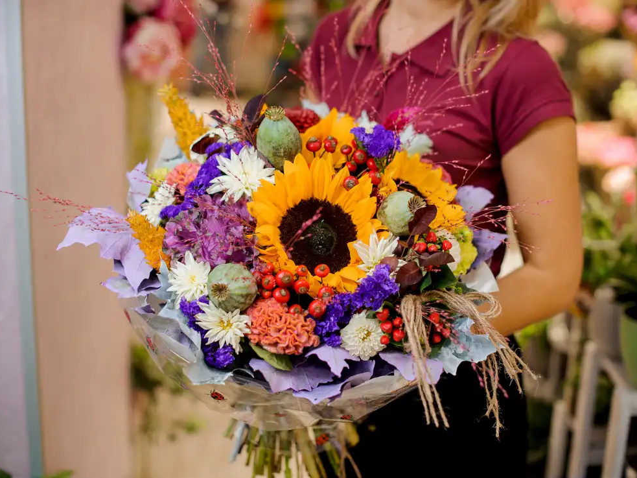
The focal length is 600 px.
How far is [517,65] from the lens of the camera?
3.18ft

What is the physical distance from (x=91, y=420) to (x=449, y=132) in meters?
1.17

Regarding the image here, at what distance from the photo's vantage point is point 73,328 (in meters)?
1.41

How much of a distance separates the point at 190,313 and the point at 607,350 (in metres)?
1.31

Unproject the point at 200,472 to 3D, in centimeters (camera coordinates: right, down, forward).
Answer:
(-44, 87, 223)

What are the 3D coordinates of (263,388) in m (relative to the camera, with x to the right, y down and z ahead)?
(-0.06, 0.17, 0.68)

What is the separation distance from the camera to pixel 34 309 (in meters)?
1.10

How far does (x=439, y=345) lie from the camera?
679mm

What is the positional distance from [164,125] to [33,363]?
150cm

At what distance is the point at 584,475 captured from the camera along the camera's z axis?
5.62 feet

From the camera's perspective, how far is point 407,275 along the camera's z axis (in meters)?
0.64

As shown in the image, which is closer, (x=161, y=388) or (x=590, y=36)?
(x=161, y=388)

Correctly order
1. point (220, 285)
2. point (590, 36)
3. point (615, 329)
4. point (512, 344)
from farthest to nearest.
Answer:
point (590, 36)
point (615, 329)
point (512, 344)
point (220, 285)

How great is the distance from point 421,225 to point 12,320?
32.2 inches

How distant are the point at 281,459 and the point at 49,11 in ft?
3.13

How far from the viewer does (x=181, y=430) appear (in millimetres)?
2291

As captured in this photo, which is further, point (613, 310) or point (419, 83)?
point (613, 310)

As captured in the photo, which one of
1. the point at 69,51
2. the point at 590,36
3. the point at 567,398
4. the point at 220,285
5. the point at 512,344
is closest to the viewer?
the point at 220,285

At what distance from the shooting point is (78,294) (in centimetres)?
143

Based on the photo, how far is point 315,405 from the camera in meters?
0.69

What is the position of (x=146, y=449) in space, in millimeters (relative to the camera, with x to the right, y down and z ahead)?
(-611, 749, 2135)

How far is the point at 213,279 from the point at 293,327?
10 cm

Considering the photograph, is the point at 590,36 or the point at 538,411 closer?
the point at 538,411
